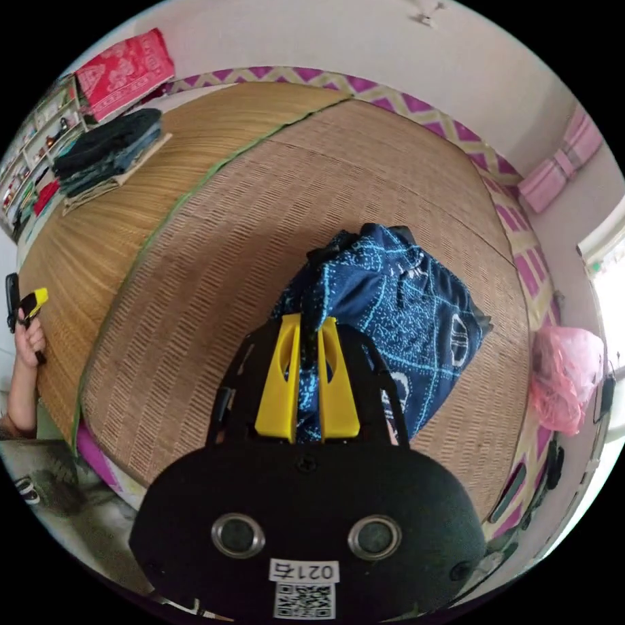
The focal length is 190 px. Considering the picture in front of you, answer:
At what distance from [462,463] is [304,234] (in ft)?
1.906

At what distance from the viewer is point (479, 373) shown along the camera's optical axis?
0.322 metres

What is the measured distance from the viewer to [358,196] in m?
0.440

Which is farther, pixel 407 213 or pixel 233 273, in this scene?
pixel 407 213

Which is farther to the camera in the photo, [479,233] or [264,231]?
[479,233]

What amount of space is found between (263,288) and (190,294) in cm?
12.7

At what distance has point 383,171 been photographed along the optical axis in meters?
0.516

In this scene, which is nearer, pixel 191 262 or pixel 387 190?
pixel 191 262

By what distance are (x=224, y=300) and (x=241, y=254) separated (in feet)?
0.307

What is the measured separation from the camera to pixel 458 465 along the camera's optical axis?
0.813 ft

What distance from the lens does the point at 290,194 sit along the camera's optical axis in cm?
40.5

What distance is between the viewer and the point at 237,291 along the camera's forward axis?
304 mm

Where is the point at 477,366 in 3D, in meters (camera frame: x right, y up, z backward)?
(0.369, -0.116, -0.326)

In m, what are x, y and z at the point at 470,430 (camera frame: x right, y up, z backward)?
(0.333, -0.246, -0.276)

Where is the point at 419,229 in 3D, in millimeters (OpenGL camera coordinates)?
(277, 218, -435)

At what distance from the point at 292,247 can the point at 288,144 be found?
0.453m

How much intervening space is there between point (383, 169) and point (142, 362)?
2.646 feet

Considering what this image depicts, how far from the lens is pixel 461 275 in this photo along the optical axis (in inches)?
16.07

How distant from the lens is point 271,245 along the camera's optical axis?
0.346 m

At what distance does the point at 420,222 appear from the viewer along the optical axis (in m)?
0.449

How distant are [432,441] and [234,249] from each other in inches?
20.15
